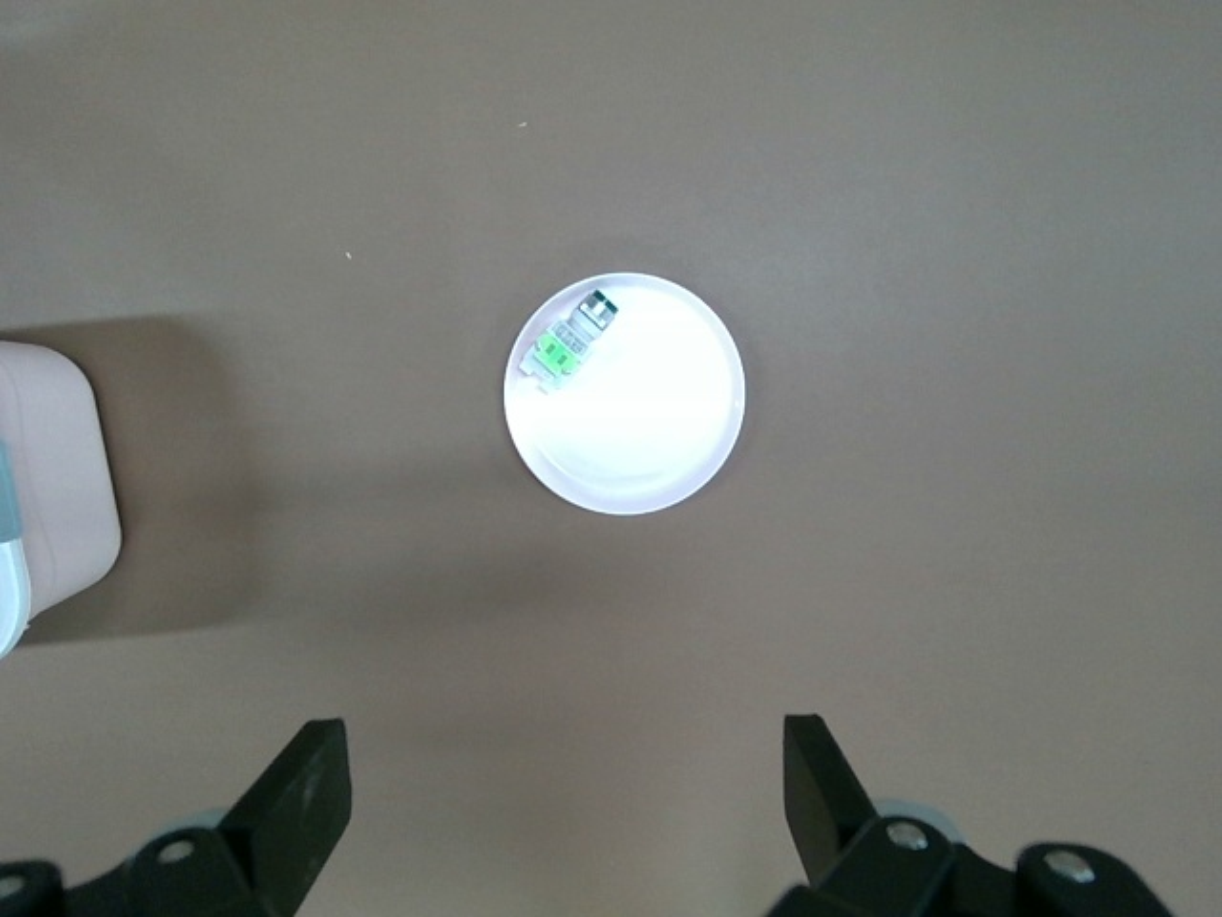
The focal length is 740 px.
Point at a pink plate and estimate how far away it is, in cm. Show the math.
Pixel: (650, 421)
Endpoints: (505, 394), (745, 394)
Apparent span = 745 - 505 = 240 px
Real span: about 18.6 cm
Depth = focal length * real span / apparent span = 740 * 18.6 / 240 = 57.4 cm
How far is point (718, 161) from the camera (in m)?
0.56
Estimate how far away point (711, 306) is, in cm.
57.3
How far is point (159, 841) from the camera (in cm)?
10.2
